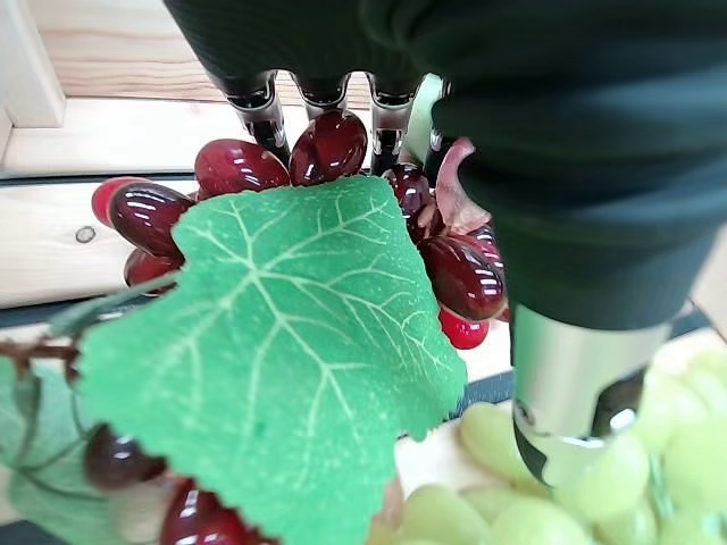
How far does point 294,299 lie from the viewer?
8.4 centimetres

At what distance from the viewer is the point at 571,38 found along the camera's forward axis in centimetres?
4.2

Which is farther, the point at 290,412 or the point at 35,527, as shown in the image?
the point at 35,527

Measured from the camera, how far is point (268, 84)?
0.356 ft

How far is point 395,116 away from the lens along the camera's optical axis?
13.0 centimetres

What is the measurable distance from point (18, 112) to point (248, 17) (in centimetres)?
20.0

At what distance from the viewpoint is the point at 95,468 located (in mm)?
89

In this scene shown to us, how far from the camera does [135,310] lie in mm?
69

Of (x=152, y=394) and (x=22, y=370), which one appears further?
(x=22, y=370)

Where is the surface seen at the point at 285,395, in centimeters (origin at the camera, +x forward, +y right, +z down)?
(7.5, -1.8, 2.2)

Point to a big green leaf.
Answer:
(267, 362)

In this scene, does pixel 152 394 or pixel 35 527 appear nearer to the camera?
pixel 152 394

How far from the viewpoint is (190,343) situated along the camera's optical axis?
0.229ft

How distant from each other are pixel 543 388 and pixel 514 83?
61 mm

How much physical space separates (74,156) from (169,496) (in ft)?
0.634

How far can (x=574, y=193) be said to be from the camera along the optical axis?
0.053m

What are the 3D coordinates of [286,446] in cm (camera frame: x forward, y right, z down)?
(7.1, -1.7, 3.0)

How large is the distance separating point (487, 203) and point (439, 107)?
1.9 centimetres
